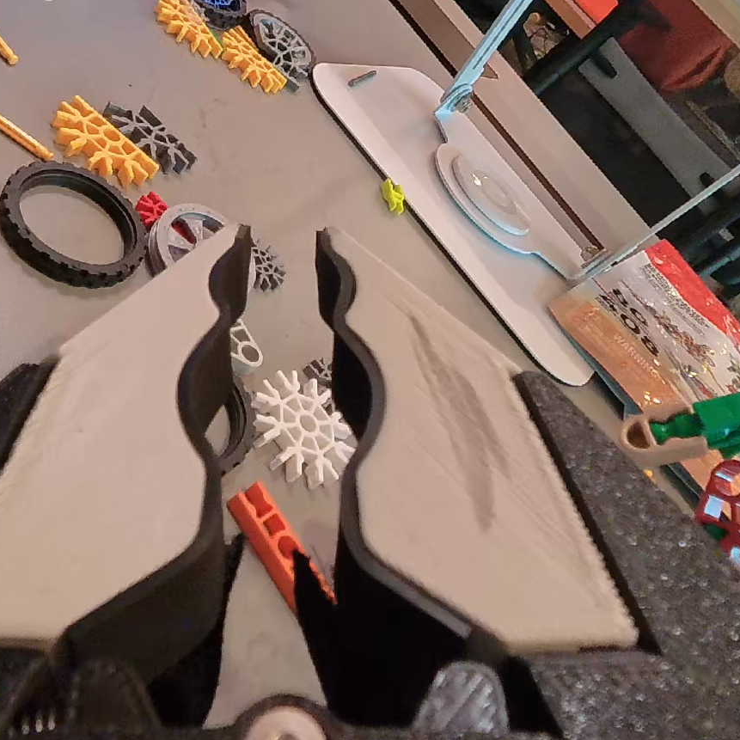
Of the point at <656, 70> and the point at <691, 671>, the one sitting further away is the point at <656, 70>.
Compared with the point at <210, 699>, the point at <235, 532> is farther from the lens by 0.028 meters.
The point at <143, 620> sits 0.067 meters from the camera.
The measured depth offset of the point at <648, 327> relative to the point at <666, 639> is 0.406 meters.
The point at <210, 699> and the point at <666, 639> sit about 0.118 meters from each other.
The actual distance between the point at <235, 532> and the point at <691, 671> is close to 0.136 meters.
